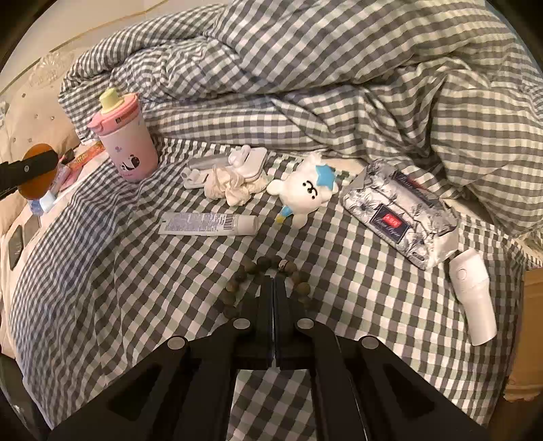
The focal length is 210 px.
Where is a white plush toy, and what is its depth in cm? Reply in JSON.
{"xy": [310, 186], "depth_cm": 19.7}
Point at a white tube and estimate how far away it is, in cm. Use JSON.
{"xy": [182, 224], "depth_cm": 22.2}
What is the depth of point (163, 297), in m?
0.173
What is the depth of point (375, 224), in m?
0.194
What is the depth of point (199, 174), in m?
0.247
